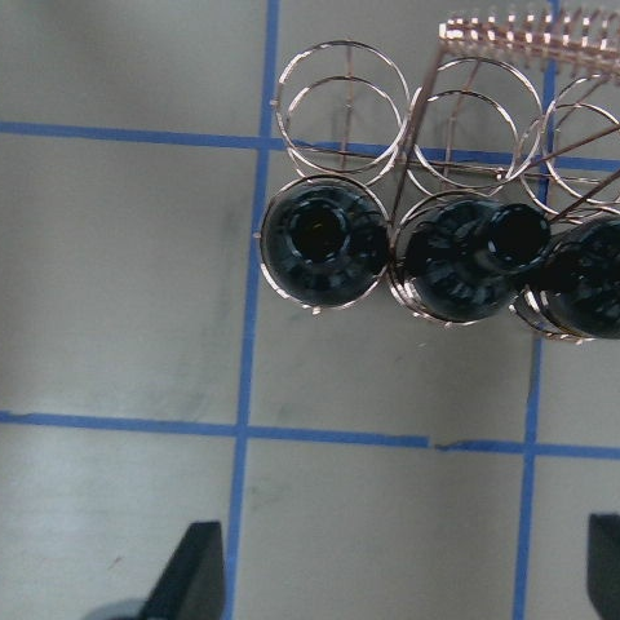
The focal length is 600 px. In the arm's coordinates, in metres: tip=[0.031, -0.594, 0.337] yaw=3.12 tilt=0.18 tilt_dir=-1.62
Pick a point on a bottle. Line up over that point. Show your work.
Bottle: pixel (323, 238)
Going straight down, the gripper lands at: (371, 414)
Gap right in the picture ≈ -0.024 m
Gap up in the picture ≈ 0.095 m
Picture right, in the arm's axes = (cos(yaw), sin(yaw)) = (cos(3.12), sin(3.12)) = (-1.000, 0.022)
Picture up, in the arm's axes = (-sin(yaw), cos(yaw)) = (-0.022, -1.000)
Move = gap right × picture right + gap up × picture up = -0.024 × (-1.000, 0.022) + 0.095 × (-0.022, -1.000) = (0.022, -0.096) m
Goal = tip + move = (0.031, -0.594) + (0.022, -0.096) = (0.053, -0.690) m
Distance to move = √(0.022² + (-0.096)²) = 0.098 m
Already lined up (within 0.02 m)? 0.098 ≥ 0.02, so no
